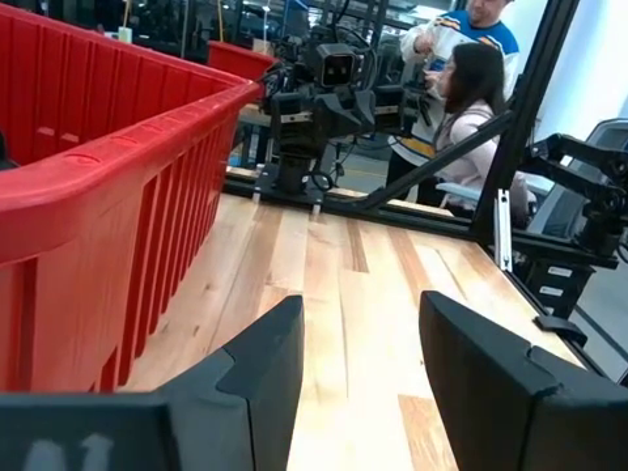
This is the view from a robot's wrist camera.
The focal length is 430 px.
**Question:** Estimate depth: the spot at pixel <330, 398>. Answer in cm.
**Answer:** 34.6 centimeters

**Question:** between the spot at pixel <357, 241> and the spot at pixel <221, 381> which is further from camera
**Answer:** The spot at pixel <357, 241>

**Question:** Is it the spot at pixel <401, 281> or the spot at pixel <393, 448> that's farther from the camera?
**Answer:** The spot at pixel <401, 281>

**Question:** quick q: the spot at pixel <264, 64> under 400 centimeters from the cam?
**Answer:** Yes

